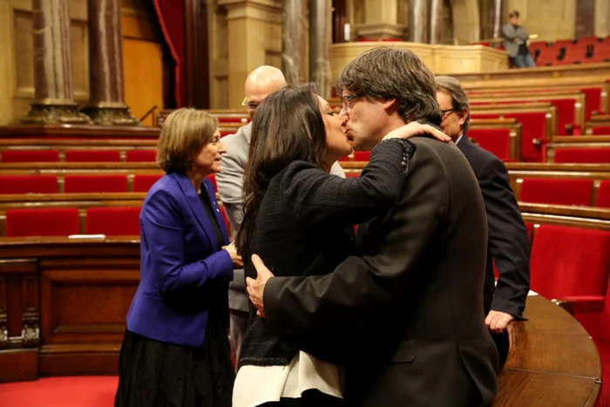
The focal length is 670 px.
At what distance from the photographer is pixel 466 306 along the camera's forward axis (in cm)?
107

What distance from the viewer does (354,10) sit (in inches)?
476

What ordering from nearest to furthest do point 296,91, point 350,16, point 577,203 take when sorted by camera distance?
point 296,91 < point 577,203 < point 350,16

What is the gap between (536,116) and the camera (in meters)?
5.95

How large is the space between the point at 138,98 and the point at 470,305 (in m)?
9.11

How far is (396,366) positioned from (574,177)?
9.39 feet

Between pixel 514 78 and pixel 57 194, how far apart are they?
7129 mm

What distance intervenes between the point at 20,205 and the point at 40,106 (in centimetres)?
363

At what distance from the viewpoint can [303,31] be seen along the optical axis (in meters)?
9.34

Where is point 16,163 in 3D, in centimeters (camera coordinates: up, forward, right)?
(28, 457, -199)

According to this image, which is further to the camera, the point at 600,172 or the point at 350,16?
the point at 350,16

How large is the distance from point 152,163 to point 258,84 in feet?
8.68

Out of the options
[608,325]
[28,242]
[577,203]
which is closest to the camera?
[608,325]

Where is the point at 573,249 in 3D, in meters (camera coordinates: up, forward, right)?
(-0.18, 2.58, 1.04)

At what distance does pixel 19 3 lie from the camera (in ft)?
24.7

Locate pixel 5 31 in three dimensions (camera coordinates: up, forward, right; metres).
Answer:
(1.91, 7.41, -3.33)

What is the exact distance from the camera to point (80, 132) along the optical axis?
22.1ft

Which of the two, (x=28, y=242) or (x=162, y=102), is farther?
(x=162, y=102)

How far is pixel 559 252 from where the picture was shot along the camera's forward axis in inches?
104

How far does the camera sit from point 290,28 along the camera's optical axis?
9.21 metres

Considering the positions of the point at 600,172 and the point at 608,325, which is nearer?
the point at 608,325

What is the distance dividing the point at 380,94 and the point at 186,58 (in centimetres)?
927

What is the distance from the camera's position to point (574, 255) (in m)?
2.57
